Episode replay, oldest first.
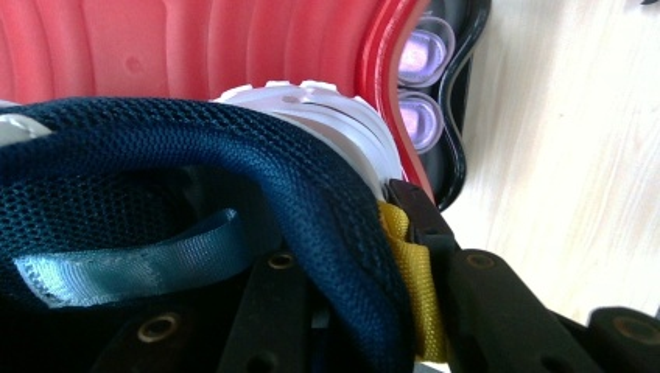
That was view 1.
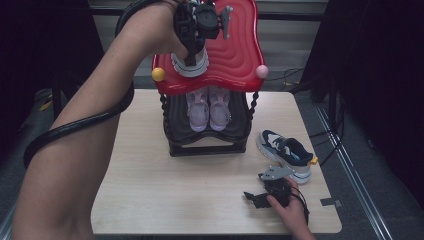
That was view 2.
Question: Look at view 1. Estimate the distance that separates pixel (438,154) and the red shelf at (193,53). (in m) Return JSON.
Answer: {"estimate_m": 0.271}

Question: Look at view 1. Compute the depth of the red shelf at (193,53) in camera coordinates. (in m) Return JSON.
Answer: {"estimate_m": 0.162}

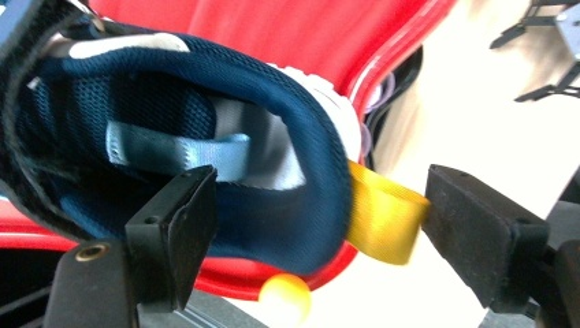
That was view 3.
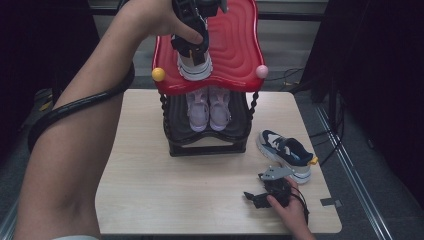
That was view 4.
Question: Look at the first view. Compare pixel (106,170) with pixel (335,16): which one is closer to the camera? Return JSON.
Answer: {"estimate": "pixel (106,170)"}

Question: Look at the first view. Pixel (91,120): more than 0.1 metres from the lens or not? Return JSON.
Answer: {"estimate": false}

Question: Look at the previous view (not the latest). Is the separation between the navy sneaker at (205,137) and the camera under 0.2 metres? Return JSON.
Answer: {"estimate": true}

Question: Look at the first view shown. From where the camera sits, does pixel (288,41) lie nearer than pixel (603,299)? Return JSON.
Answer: {"estimate": true}

